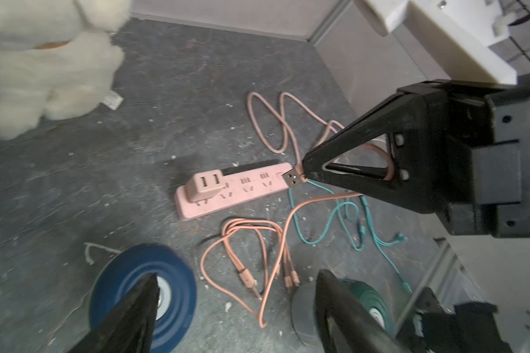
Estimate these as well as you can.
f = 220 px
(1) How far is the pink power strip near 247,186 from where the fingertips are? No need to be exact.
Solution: 11 inches in a straight line.
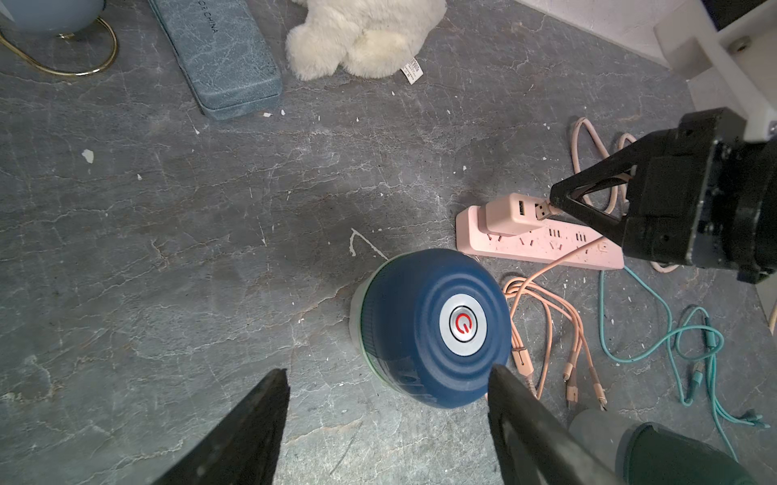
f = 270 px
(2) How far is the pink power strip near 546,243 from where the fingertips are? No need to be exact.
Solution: 11 inches in a straight line.
